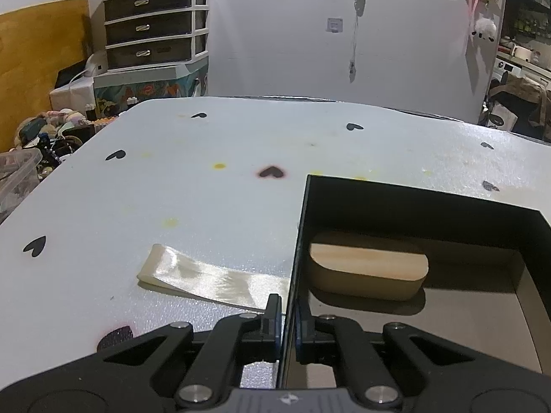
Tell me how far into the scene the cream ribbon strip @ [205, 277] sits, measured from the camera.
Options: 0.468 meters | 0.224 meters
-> 0.224 meters
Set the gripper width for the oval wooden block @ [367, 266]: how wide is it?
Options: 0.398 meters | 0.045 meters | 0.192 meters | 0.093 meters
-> 0.045 meters
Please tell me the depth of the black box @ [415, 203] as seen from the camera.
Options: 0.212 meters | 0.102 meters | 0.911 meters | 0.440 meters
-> 0.212 meters
